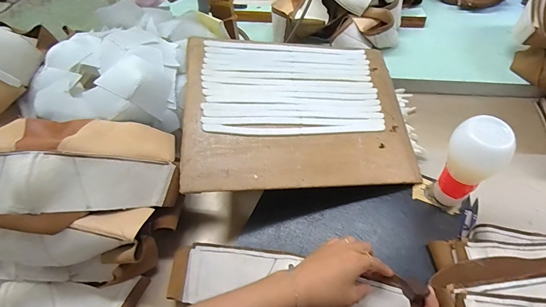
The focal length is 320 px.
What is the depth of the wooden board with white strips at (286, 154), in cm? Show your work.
Edges: (181, 124), (405, 125)
Physical span ≈ 38.7 cm
Apparent span = √((405 − 181)² + (125 − 124)²) = 224 px
Depth = focal length × physical span ÷ apparent span = 320 × 38.7 ÷ 224 = 55.3 cm
